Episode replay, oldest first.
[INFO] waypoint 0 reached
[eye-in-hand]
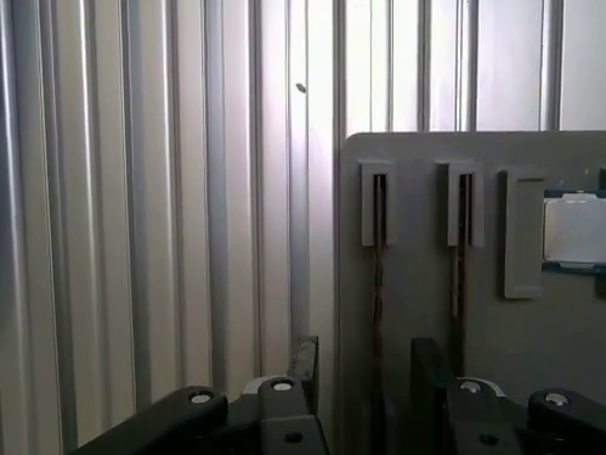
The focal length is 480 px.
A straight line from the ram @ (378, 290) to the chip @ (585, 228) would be 9.5 centimeters long.
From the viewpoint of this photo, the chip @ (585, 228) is 20.4 centimeters away.
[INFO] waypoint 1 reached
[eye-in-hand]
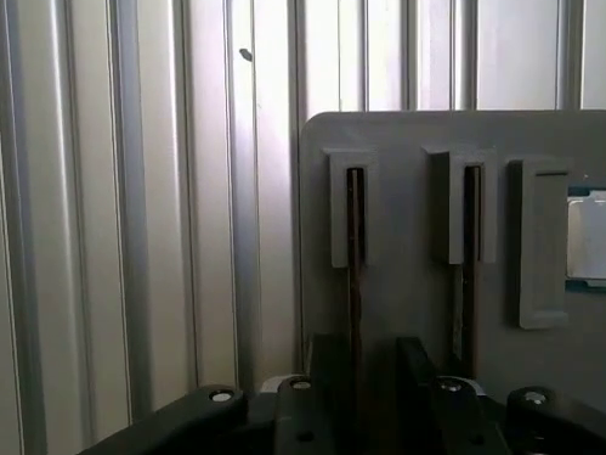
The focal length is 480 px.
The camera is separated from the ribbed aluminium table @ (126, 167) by 17.3 centimeters.
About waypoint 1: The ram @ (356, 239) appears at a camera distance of 14.5 centimeters.
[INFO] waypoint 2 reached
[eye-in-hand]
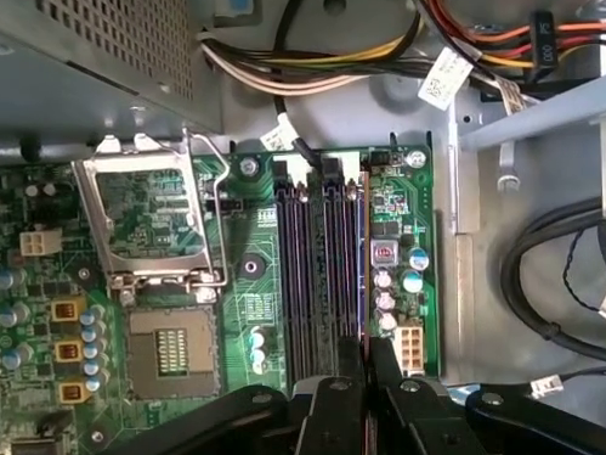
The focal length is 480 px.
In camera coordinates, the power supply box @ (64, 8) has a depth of 9.4 centimeters.
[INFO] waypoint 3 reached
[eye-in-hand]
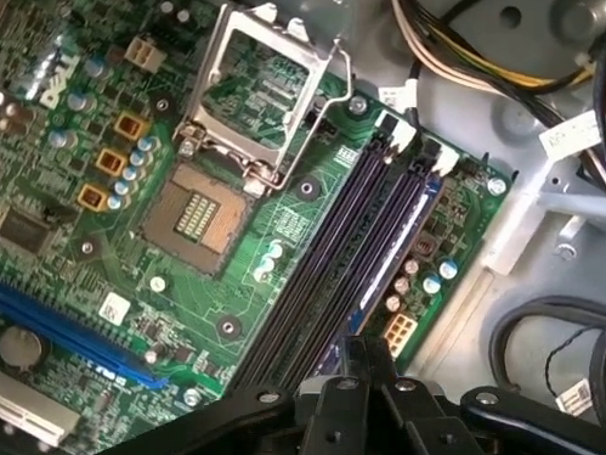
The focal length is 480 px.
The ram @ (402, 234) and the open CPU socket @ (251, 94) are 9.1 centimeters apart.
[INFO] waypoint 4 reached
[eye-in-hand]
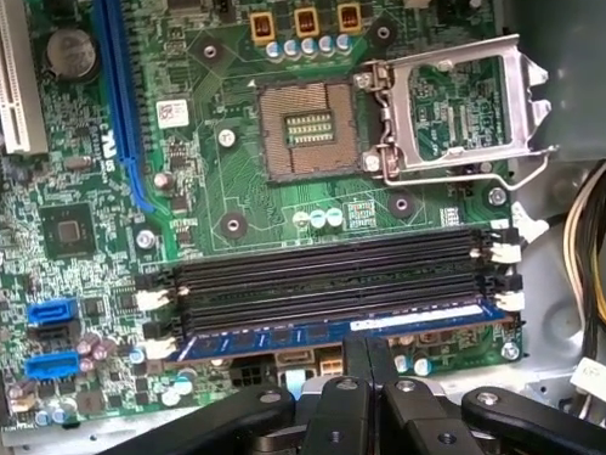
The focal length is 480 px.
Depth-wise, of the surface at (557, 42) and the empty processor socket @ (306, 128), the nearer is the surface at (557, 42).
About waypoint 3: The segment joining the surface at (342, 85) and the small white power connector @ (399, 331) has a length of 10.9 centimeters.
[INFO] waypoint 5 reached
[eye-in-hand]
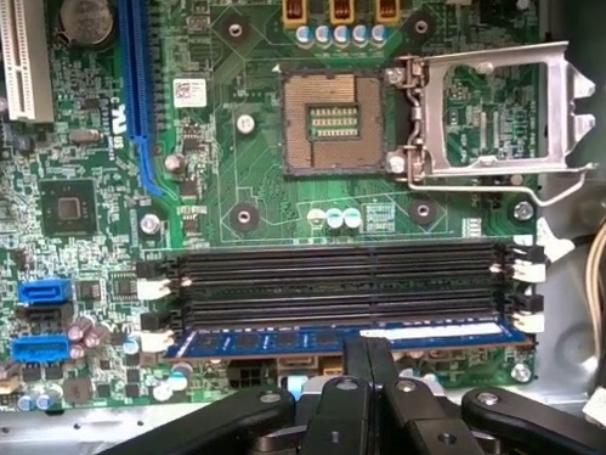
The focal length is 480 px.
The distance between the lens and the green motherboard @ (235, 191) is 20.0 centimeters.
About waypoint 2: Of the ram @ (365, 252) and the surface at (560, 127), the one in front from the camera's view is the surface at (560, 127).
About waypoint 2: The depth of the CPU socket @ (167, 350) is 21.6 centimeters.
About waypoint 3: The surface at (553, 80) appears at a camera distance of 19.7 centimeters.
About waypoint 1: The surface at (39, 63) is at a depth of 16.9 centimeters.
